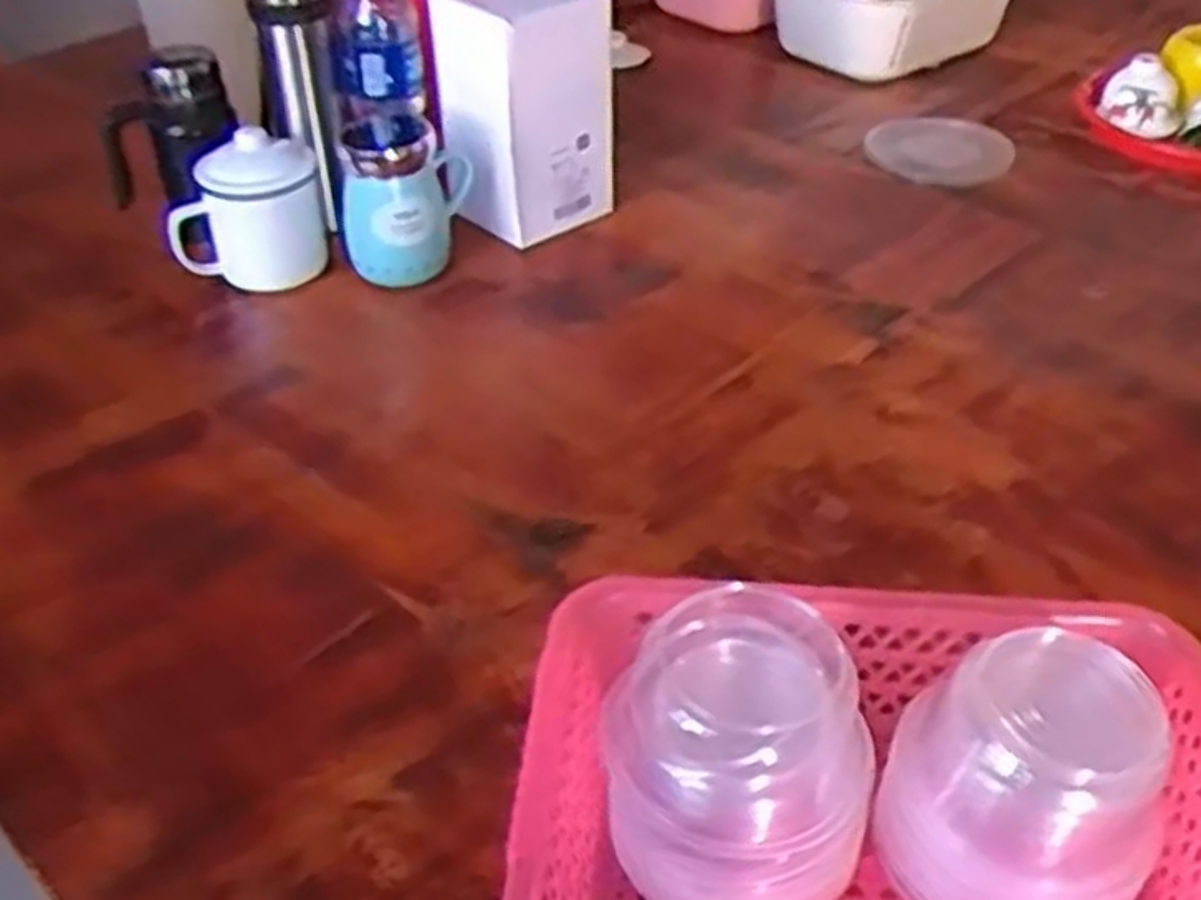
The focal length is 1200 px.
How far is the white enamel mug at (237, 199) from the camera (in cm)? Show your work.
Edges: (247, 125), (247, 292)
Actual span ≈ 13.9 cm
Span in pixels = 292 − 125 = 167 px
Depth = focal length × actual span / span in pixels = 1200 × 13.9 / 167 = 99.9 cm
